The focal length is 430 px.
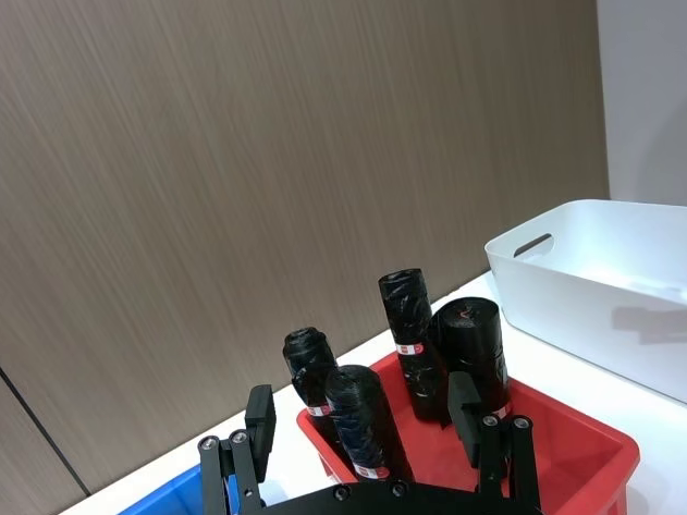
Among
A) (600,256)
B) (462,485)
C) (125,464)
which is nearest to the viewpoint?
(462,485)

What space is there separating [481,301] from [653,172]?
0.64 metres

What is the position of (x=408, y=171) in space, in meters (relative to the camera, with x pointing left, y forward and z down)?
(-0.097, 0.636, -0.128)

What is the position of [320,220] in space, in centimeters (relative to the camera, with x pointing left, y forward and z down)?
(3.1, 58.8, -5.1)

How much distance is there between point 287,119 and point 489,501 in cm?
49.3

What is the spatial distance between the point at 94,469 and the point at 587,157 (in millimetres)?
929

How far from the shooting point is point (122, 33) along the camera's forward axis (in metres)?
0.45

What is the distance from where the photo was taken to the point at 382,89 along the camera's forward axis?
0.59 m

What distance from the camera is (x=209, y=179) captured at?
0.51 metres

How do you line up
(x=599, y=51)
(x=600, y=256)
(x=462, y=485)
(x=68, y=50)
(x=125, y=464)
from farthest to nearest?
(x=599, y=51) → (x=600, y=256) → (x=125, y=464) → (x=68, y=50) → (x=462, y=485)

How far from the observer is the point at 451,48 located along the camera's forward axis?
627mm

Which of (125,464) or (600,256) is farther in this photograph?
(600,256)

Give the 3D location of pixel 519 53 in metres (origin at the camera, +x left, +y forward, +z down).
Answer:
(-0.286, 0.685, -0.330)

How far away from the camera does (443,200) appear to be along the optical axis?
2.216 feet

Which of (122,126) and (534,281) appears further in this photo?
(534,281)

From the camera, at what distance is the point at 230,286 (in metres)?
0.55

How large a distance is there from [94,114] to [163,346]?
27.5cm

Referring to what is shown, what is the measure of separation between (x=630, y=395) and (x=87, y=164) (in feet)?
2.00

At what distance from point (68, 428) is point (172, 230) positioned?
25.7 cm

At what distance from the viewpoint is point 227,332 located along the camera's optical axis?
0.56 m

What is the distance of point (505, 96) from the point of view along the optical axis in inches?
27.16

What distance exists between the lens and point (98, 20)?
17.12 inches

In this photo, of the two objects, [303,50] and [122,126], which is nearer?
[122,126]
